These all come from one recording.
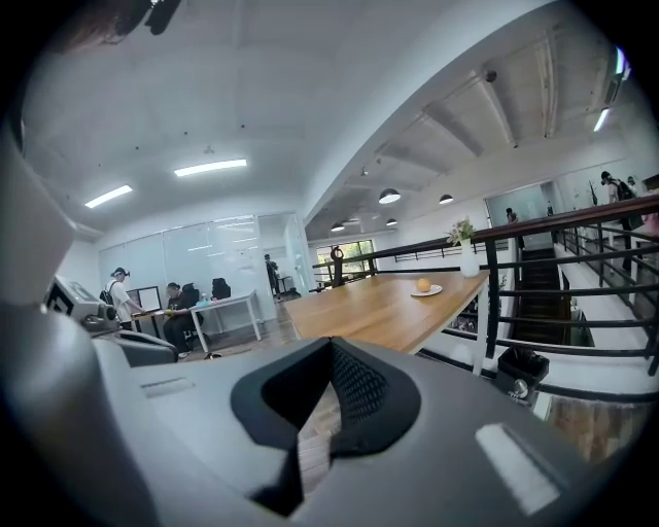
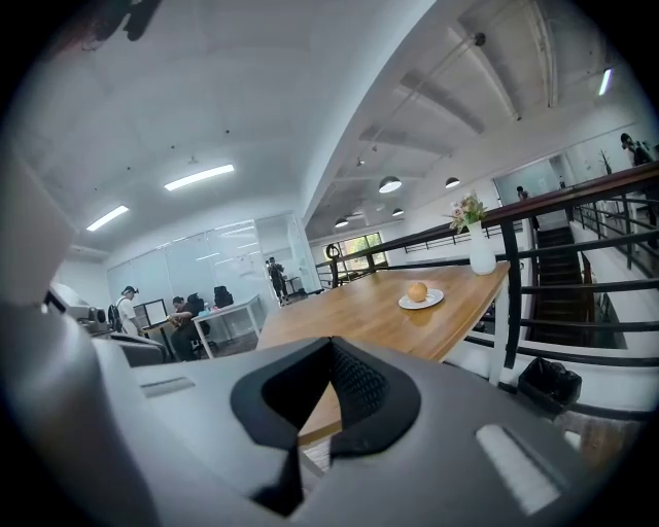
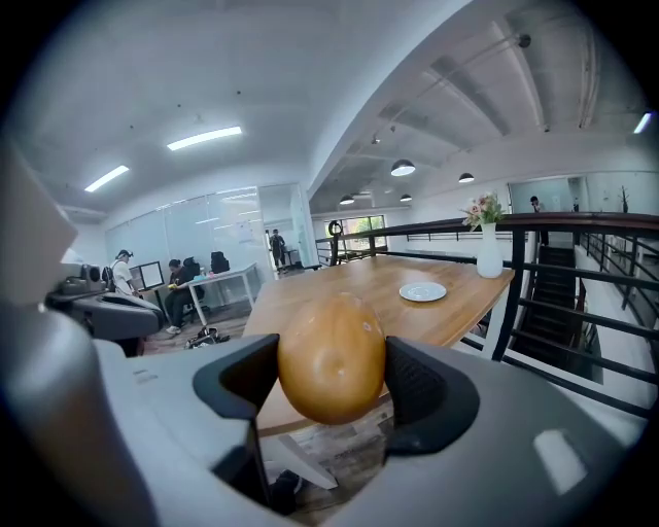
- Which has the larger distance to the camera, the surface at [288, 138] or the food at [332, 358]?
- the surface at [288, 138]
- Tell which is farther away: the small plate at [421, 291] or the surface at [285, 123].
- the surface at [285, 123]
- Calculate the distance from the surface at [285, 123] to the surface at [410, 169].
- about 2.7 m
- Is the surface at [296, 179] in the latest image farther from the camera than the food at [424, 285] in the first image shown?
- yes
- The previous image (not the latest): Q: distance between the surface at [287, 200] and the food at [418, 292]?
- about 3.7 m
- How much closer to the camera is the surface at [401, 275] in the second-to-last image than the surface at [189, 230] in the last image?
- 1.6 m
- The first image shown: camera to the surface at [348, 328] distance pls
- about 0.5 m
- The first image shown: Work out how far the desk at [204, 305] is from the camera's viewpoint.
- about 2.0 m
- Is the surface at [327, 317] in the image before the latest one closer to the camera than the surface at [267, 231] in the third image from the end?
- yes
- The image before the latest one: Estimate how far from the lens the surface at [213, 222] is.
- about 2.9 m
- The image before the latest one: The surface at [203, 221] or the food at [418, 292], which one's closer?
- the food at [418, 292]
